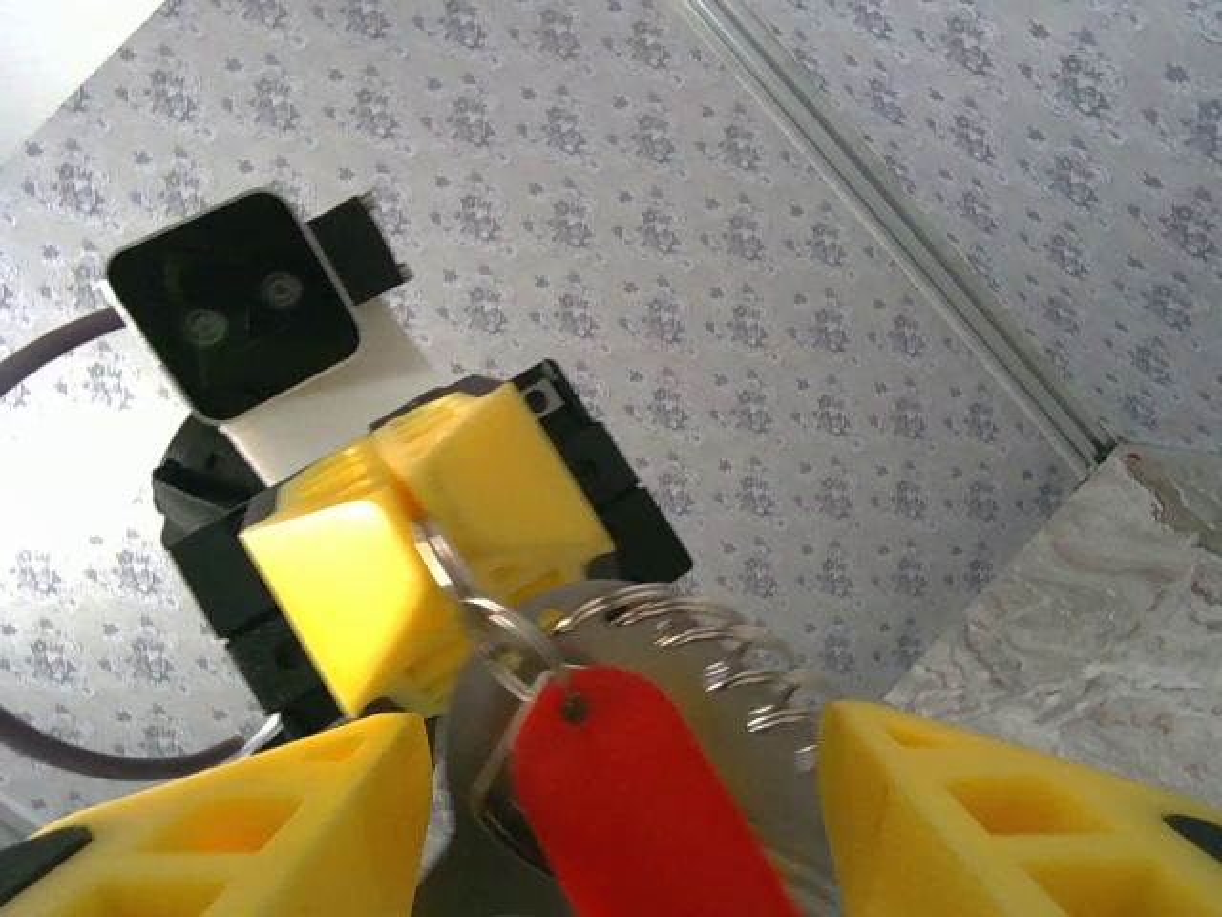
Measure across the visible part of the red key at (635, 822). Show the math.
Physical size ≈ 2.3 cm
Opposite edges: (555, 871), (717, 774)
Apparent size = √((717 - 555)² + (871 - 774)²) = 189 px
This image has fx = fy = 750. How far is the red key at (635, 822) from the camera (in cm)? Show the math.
Depth = focal length × physical size / apparent size = 750 × 2.3 / 189 = 9.1 cm
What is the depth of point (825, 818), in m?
0.092
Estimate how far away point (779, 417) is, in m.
0.770
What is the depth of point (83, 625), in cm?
69.2
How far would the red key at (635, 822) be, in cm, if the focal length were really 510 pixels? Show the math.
Depth = focal length × physical size / apparent size = 510 × 2.3 / 189 = 6.2 cm
